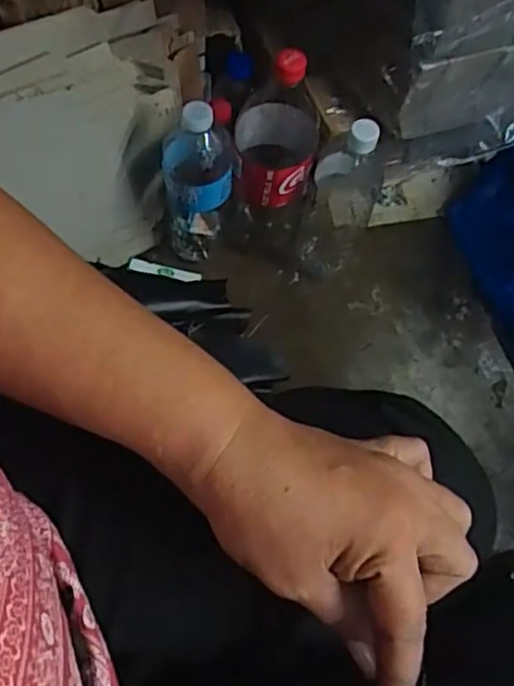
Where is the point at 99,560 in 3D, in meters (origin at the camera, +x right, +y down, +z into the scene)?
(-0.077, 0.105, 0.313)

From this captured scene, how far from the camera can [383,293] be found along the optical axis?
0.891 meters

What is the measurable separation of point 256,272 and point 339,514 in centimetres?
65.0

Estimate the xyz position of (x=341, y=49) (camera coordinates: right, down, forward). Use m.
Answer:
(0.104, -0.364, 0.798)

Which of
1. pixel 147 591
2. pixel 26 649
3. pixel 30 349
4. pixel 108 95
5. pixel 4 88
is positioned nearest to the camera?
pixel 26 649

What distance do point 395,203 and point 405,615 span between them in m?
0.772

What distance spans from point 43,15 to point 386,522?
0.630 metres

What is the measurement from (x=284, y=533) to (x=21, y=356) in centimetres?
12.3

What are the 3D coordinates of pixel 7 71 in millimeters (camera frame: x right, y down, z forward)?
(-253, -276, 627)

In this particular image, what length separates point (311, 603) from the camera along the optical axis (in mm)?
267

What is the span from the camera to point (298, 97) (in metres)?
0.721

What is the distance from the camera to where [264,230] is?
3.016 ft

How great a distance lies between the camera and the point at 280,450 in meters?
0.264

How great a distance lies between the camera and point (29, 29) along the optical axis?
2.032 feet

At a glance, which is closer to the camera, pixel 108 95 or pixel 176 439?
pixel 176 439

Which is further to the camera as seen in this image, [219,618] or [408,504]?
[219,618]

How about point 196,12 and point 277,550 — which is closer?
point 277,550

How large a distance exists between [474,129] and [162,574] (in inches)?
25.96

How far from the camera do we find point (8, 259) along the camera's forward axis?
24.8 centimetres

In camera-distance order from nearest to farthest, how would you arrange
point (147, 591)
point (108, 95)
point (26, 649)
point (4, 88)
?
point (26, 649)
point (147, 591)
point (4, 88)
point (108, 95)

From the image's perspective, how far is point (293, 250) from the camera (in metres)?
0.890

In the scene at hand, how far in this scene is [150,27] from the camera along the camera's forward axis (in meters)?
0.693

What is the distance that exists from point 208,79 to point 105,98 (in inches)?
6.39
